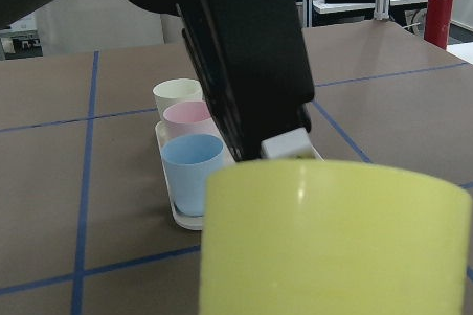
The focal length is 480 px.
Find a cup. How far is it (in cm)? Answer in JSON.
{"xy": [334, 261], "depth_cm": 12.6}
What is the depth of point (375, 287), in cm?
12.7
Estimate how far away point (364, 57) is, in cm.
113.6
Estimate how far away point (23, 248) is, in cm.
56.1
